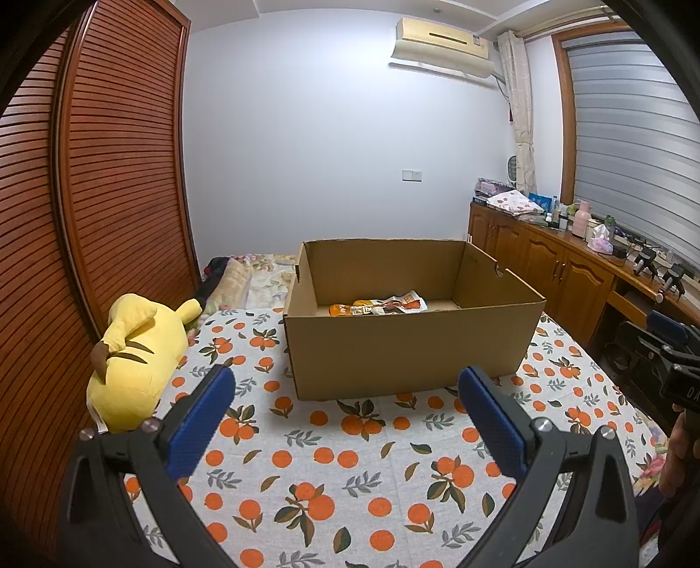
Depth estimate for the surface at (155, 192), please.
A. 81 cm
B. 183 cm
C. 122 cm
A
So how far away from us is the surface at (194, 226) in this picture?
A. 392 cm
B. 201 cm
B
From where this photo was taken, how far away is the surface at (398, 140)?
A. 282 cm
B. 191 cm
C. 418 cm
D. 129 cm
B
